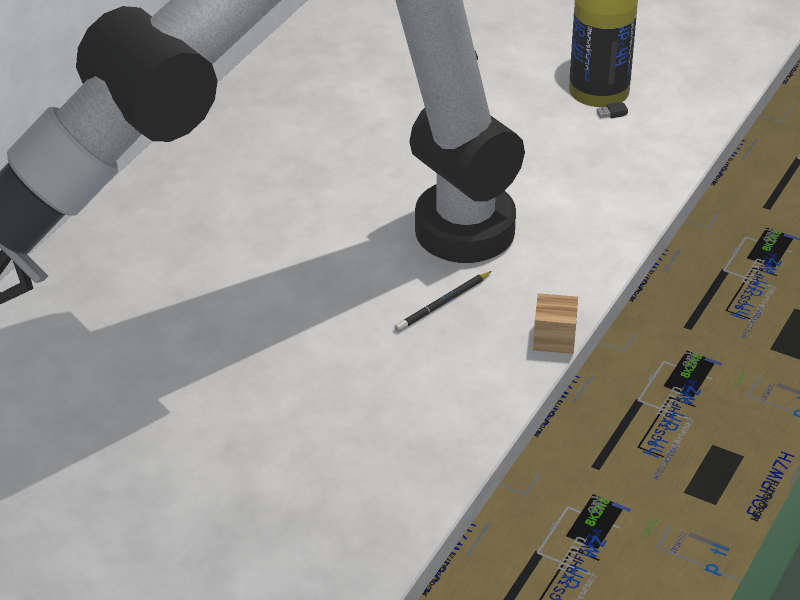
The z-distance from the camera to the block at (555, 323) is 174 centimetres.
The scene depth at the plug at (613, 110) is 204 centimetres.
The distance from the camera to pixel (605, 353) exceeds that to pixel (417, 238) by 111 centimetres.
Checking pixel (691, 84) against the pen at (440, 301), the one with less depth is the pen at (440, 301).
In camera coordinates, pixel (344, 342) has a depth of 178 centimetres.
The scene depth at pixel (174, 1) is 146 centimetres.
